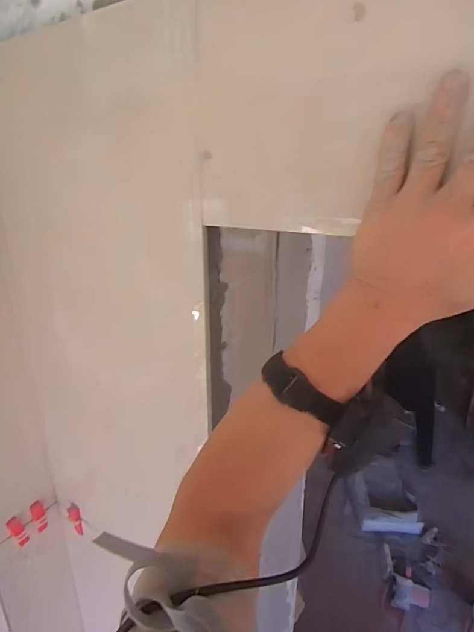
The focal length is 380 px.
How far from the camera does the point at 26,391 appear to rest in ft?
2.246

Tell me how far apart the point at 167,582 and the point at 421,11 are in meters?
0.406

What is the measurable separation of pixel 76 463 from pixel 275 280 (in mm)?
539

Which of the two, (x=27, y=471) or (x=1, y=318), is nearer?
(x=1, y=318)

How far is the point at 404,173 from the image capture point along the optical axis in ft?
0.892

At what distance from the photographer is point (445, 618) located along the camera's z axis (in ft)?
5.905

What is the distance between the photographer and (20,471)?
688 mm

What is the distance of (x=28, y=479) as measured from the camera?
2.291 ft

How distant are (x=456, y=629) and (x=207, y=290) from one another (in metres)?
2.267

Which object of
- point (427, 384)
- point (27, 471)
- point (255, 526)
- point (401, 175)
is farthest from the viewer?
point (427, 384)

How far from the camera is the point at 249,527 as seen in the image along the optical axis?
0.976ft

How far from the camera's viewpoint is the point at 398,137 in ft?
0.890

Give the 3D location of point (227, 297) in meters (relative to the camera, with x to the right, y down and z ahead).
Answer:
(-0.012, -0.022, 0.464)

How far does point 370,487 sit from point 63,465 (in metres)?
2.364

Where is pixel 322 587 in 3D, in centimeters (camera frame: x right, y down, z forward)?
(50.1, 158.4, 224.1)

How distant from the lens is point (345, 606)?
2140 mm

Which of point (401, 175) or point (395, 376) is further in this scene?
point (395, 376)

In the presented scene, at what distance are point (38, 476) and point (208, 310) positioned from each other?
0.533 m

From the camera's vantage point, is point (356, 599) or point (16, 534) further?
point (356, 599)

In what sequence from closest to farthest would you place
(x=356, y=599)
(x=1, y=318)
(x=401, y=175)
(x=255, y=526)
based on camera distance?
(x=401, y=175)
(x=255, y=526)
(x=1, y=318)
(x=356, y=599)

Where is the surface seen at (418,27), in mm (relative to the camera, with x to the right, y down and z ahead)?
(124, -197, 262)

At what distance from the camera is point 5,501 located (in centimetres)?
67.3

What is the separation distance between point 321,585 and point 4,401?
7.612 feet
